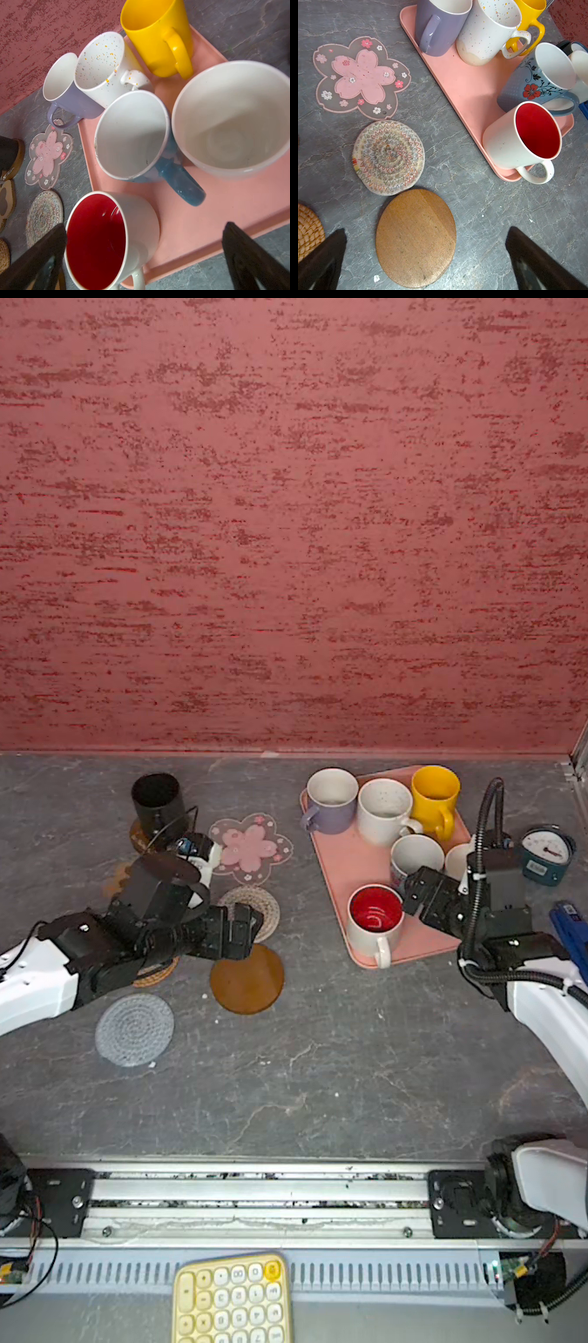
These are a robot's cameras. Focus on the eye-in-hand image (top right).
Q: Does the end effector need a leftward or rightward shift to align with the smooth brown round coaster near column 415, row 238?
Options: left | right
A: left
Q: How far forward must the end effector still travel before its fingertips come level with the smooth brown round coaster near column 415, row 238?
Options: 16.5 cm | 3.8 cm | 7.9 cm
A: 7.9 cm
